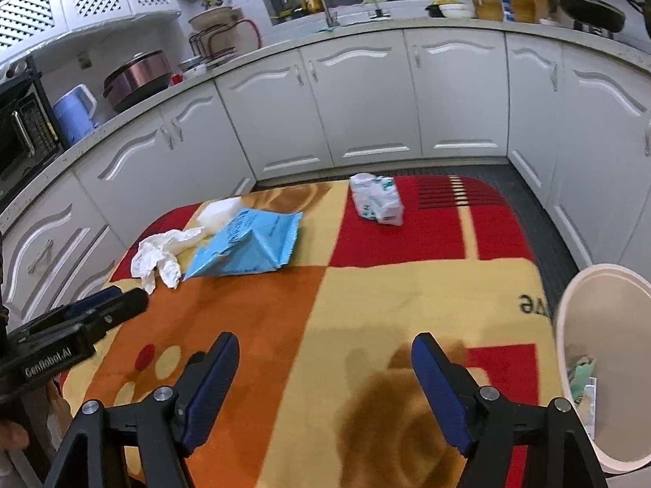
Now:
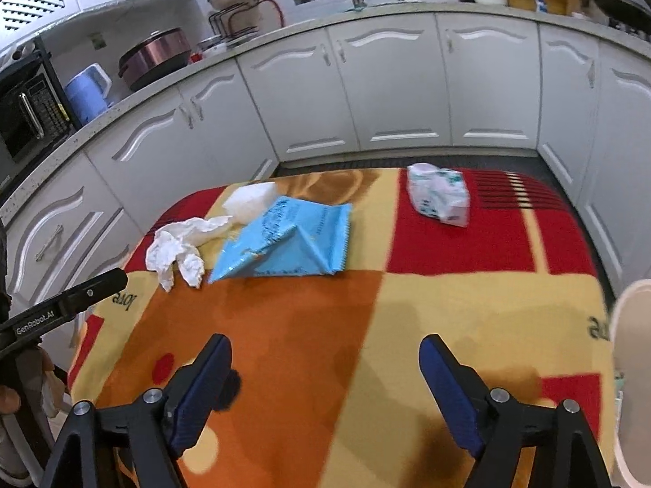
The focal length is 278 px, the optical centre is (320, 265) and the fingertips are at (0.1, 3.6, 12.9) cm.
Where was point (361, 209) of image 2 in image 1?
[313, 216]
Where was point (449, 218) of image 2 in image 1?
[385, 218]
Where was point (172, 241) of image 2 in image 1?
[153, 250]
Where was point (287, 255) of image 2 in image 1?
[247, 256]
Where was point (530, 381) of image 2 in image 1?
[458, 352]
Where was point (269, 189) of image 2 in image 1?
[235, 203]
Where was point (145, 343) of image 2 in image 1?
[129, 342]
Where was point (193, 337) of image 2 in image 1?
[171, 332]
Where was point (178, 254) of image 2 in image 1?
[159, 261]
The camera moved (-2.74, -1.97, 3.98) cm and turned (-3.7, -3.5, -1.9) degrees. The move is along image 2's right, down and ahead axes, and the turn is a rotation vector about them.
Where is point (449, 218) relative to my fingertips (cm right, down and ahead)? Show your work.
Match in image 1: (385, 218)
Lens distortion: too large to triangulate
Depth by eye: about 21.3 cm
Right of the camera: about 10.8 cm
Down from the camera: about -3.9 cm
Offset = (right, down, depth) - fingertips = (10.8, -3.9, 21.3) - (0.1, 3.6, 12.9) = (10.7, -7.5, 8.4) cm
Between the fingers? no
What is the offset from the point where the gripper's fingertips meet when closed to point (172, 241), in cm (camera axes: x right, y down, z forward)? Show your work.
Match in image 1: (153, 250)
Lens distortion: too large to triangulate
Depth by eye: about 27.8 cm
Right of the camera: about -16.6 cm
Down from the camera: about -2.7 cm
Offset = (right, down, depth) - fingertips = (-16.6, -2.7, 27.8) - (0.1, 3.6, 12.9) = (-16.7, -6.3, 14.9) cm
Between the fingers? no
